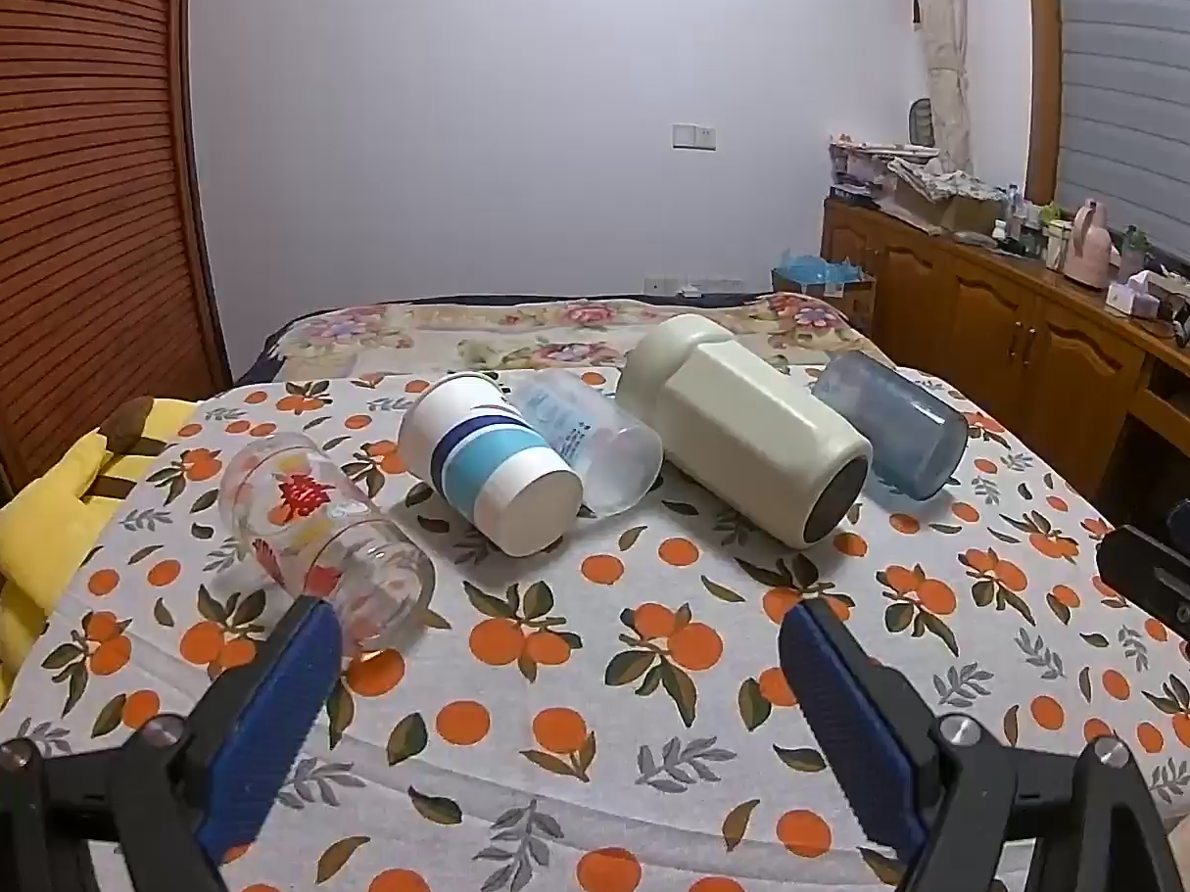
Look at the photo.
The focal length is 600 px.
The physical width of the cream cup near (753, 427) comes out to 7.5 centimetres.
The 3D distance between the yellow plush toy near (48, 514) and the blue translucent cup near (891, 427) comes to 66.4 centimetres.
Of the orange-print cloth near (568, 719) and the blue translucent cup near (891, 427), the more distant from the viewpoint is the blue translucent cup.
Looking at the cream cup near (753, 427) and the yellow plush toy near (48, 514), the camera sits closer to the cream cup.
